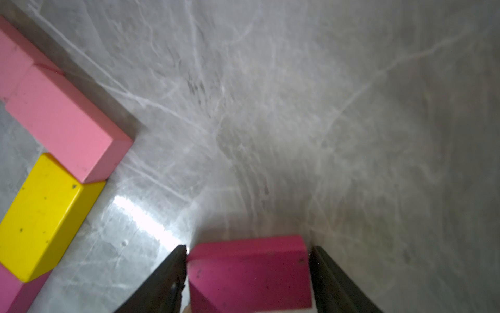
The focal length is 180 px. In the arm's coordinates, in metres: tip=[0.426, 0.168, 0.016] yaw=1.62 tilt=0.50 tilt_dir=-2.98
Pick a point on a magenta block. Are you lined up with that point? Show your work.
Magenta block: pixel (63, 120)
Spot straight below the gripper: (249, 256)
Error right in the image ≈ -0.098 m
Error up in the image ≈ 0.068 m
Image right, in the arm's axes = (cos(yaw), sin(yaw)) = (cos(1.62), sin(1.62)) = (-0.049, 0.999)
Image up, in the arm's axes = (-sin(yaw), cos(yaw)) = (-0.999, -0.049)
Move = error right × image right + error up × image up = -0.098 × (-0.049, 0.999) + 0.068 × (-0.999, -0.049) = (-0.063, -0.101) m
Goal = tip + move = (0.426, 0.168) + (-0.063, -0.101) = (0.363, 0.067) m
Length of the move = √((-0.063)² + (-0.101)²) = 0.119 m
Lined up (within 0.02 m)? 0.119 ≥ 0.02, so no
